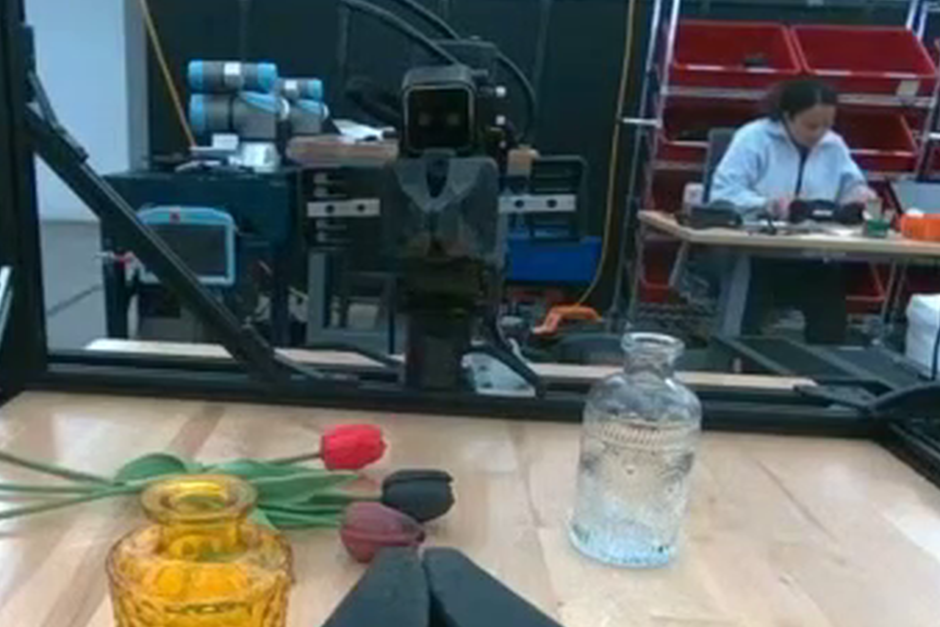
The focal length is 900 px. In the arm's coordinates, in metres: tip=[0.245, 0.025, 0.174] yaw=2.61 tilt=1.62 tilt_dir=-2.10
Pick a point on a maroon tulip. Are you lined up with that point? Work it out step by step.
Maroon tulip: pixel (375, 525)
Going straight down, the gripper lands: below the picture
Offset right in the picture ≈ 0.010 m
Offset up in the picture ≈ 0.361 m
Picture right, in the arm's axes = (cos(yaw), sin(yaw)) = (cos(2.61), sin(2.61)) = (-0.862, 0.507)
Picture up, in the arm's axes = (-sin(yaw), cos(yaw)) = (-0.507, -0.862)
Move = offset right * picture right + offset up * picture up = 0.010 * (-0.862, 0.507) + 0.361 * (-0.507, -0.862) = (-0.192, -0.306) m
New position = tip + move = (0.245, 0.025) + (-0.192, -0.306) = (0.053, -0.281) m
Length of the move = sqrt((-0.192)^2 + (-0.306)^2) = 0.361 m
Lined up (within 0.02 m)? 0.361 >= 0.02, so no
